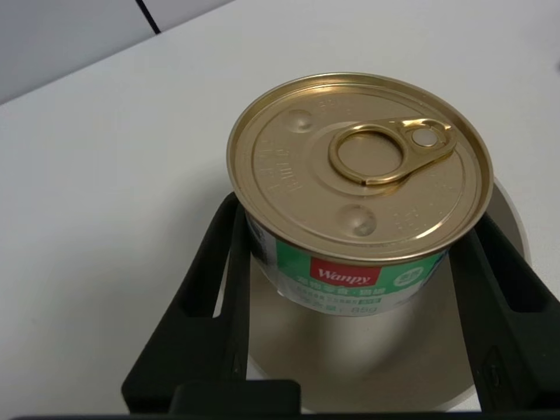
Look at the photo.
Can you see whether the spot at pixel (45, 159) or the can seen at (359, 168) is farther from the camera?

the spot at pixel (45, 159)

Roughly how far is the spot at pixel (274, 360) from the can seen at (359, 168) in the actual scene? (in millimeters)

129mm

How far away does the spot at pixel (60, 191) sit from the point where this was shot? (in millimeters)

259mm

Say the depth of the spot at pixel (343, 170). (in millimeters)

100mm

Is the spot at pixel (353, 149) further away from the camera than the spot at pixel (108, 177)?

no

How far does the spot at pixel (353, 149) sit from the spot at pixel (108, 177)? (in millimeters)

201mm

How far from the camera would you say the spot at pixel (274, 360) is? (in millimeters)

193mm

